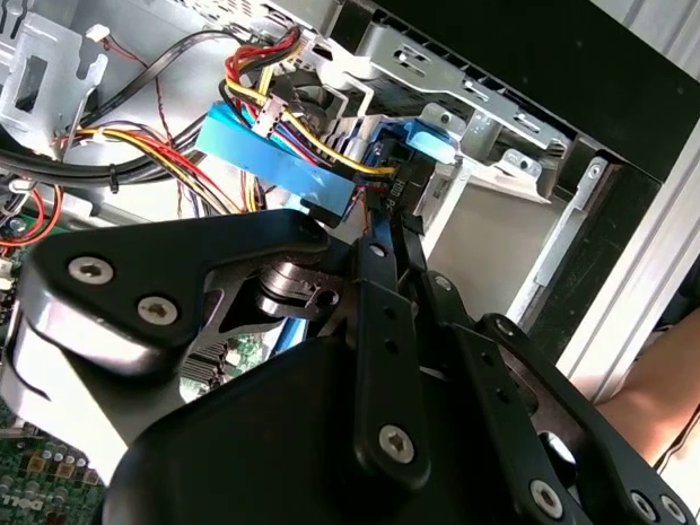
Estimate the distance from the camera to the spot at (677, 470). Use cm. -> 44.1 cm.
Please determine how far apart the spot at (270, 397) and the spot at (614, 50) are. Use cm. -> 15.4 cm.
In this picture, how far from the camera is the spot at (270, 397)? Use cm. -> 7.2 cm.
Give me the range from the camera to the spot at (364, 384). Use cm. -> 7.2 cm.
